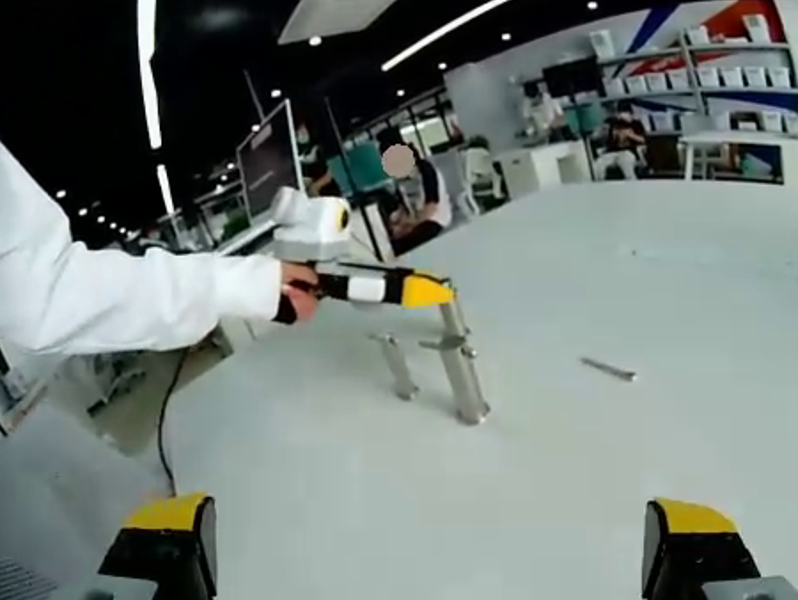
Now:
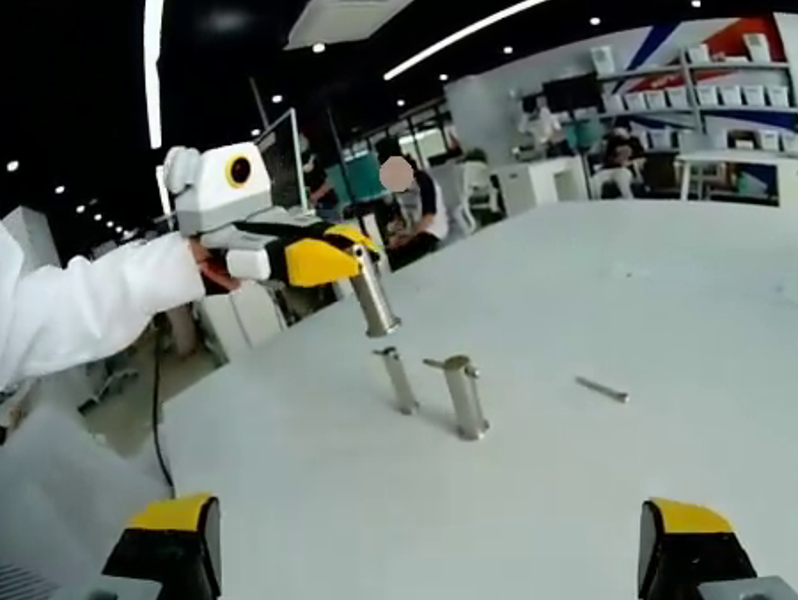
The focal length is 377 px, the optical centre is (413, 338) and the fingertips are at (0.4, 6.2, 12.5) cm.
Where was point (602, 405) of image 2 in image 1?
[608, 385]
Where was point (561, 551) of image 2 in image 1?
[562, 541]
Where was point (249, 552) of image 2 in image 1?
[249, 547]
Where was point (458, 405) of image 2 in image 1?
[457, 388]
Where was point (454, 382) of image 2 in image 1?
[452, 364]
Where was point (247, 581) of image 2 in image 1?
[248, 576]
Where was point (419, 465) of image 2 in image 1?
[420, 452]
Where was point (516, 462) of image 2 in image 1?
[519, 447]
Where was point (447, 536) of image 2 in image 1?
[446, 527]
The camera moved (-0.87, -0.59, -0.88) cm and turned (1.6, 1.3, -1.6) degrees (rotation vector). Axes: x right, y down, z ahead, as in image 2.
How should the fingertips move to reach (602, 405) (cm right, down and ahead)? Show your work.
Match in image 1: (608, 385)
Lens distortion: too large to triangulate
Estimated depth ≈ 26.5 cm
Right of the camera ≈ 14.7 cm
Down from the camera ≈ 5.3 cm
From the fingertips = (right, down, depth) - fingertips = (14.7, 5.3, 26.5) - (0.4, 6.2, 12.5) = (14.3, -0.9, 14.0) cm
Is that point where the fingertips would close? no
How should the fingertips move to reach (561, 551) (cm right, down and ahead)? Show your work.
Match in image 1: (562, 541)
Lens distortion: large, but it has little effect on this depth
With the camera's turn undone = (562, 541) rotated by (-1.6, -1.3, 1.6) degrees = (549, 557)
Disparity in x = 549 - 561 = -12 px
Pixels from centre = 549 - 413 = 136 px
Depth = (focal length * move right - pixels from centre * move ahead) / disparity = (377 * (-0.87) - 136 * (-0.88)) / (-12) = (-327.99 - (-119.68)) / (-12) = -208.31 / (-12) = 17.4 cm
Right of the camera ≈ 8.2 cm
Down from the camera ≈ 11.9 cm
From the fingertips = (right, down, depth) - fingertips = (8.2, 11.9, 17.4) - (0.4, 6.2, 12.5) = (7.8, 5.7, 4.9) cm
Is that point where the fingertips would close? no
